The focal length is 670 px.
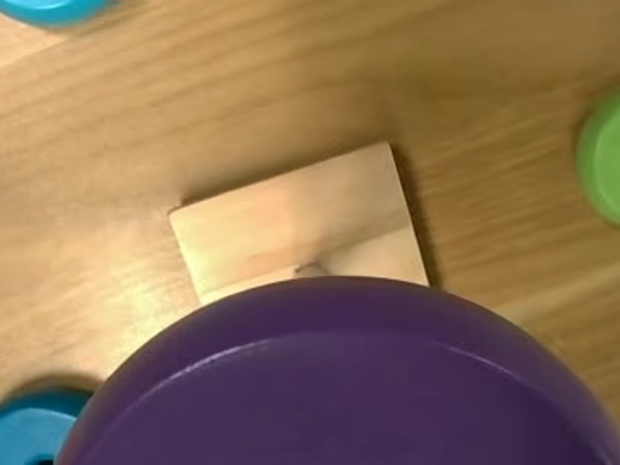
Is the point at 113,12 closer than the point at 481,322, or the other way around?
the point at 481,322

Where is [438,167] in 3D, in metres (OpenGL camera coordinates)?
(0.050, 0.025, -0.262)

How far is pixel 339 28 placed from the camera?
0.833ft

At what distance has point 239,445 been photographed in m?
0.07

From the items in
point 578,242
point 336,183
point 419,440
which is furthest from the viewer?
point 578,242

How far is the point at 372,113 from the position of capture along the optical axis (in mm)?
259

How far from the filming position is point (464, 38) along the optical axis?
0.25 m

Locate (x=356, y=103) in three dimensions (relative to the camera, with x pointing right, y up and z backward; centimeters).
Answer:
(1.8, 4.9, -25.8)

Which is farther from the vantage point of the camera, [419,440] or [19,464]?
[19,464]

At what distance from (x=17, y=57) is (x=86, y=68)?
0.03m

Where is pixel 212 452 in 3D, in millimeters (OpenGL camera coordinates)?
(-10, -23, -69)

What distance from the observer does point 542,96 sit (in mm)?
258

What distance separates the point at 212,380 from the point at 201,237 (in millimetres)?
183

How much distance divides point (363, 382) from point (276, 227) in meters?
0.18

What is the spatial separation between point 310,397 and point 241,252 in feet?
0.60

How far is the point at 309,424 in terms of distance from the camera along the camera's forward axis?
0.07 m

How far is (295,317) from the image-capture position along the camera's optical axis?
0.228 ft

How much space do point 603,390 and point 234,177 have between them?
179 millimetres

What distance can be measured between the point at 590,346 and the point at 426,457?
0.23 m

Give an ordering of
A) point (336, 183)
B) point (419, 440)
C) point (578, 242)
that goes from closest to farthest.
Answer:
point (419, 440), point (336, 183), point (578, 242)

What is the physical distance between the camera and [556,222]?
265 millimetres

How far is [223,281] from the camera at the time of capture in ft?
0.82

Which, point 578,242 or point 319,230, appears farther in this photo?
point 578,242
